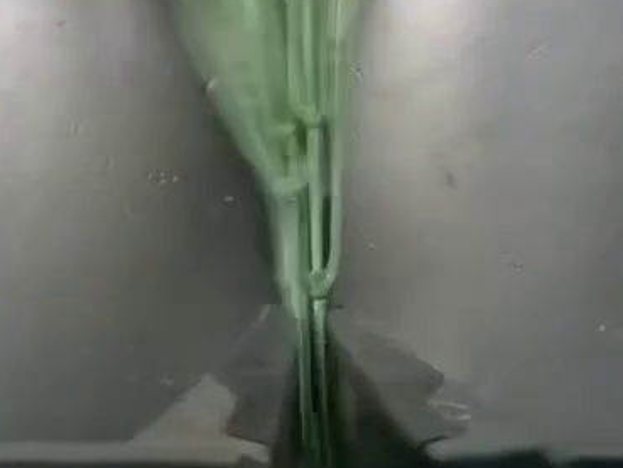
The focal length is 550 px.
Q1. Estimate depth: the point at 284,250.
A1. 4.4in.

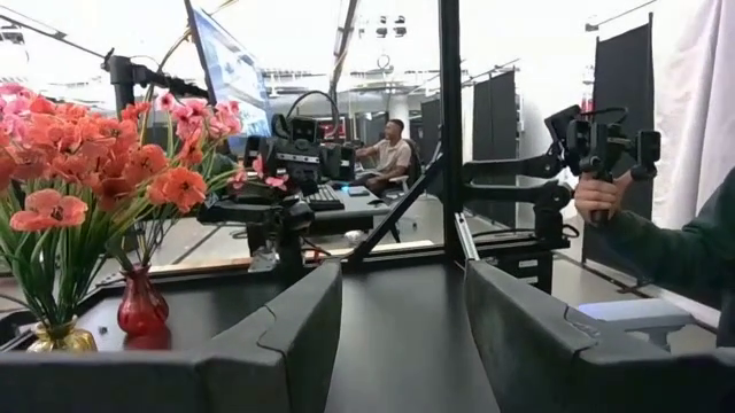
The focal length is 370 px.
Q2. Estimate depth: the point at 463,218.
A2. 31.9in.

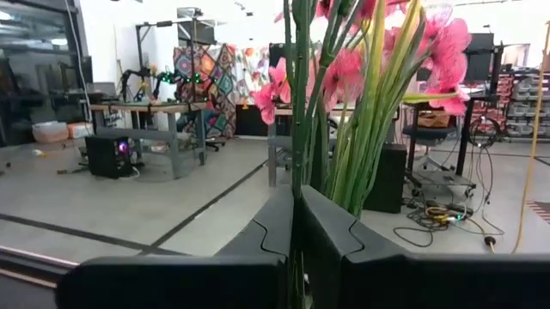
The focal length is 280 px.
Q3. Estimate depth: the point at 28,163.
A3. 153.9in.

